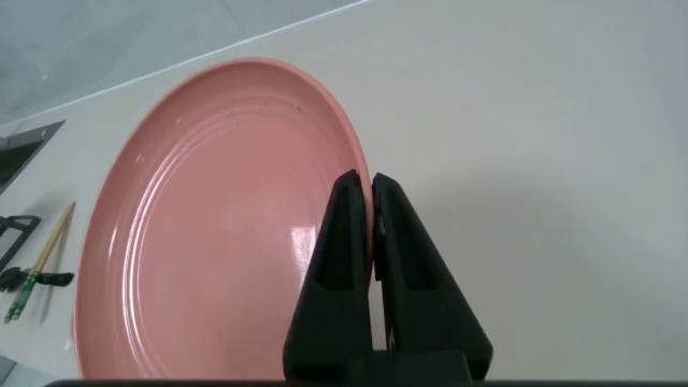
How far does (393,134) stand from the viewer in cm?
35.2

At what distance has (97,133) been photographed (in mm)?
772

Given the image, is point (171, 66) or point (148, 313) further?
point (171, 66)

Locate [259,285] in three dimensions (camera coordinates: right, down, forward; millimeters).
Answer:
(-34, 38, 148)

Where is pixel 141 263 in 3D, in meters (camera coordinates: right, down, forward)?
(-0.104, 0.036, 0.183)

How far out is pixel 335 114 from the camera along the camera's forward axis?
127mm

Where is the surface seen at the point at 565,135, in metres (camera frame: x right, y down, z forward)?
(0.173, -0.046, 0.268)

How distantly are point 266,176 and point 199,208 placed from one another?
0.04 metres

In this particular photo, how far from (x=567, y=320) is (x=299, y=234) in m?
0.17

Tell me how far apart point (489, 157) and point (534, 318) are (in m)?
0.13

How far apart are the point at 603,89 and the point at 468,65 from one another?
0.418 ft

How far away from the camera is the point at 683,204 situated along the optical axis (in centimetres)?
20.8

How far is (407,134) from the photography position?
344 mm

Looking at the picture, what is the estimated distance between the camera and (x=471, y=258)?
0.799ft

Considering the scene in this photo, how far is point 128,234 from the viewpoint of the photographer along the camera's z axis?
189 millimetres

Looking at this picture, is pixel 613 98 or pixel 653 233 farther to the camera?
pixel 613 98

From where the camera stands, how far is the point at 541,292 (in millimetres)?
214

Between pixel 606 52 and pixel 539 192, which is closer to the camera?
pixel 539 192

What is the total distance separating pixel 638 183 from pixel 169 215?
0.942ft

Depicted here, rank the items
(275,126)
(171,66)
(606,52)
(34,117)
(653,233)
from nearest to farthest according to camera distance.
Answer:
(275,126)
(653,233)
(606,52)
(171,66)
(34,117)

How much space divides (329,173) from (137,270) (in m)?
0.12

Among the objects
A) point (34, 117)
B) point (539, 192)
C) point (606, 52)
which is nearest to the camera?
point (539, 192)

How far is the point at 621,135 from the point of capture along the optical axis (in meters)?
0.25
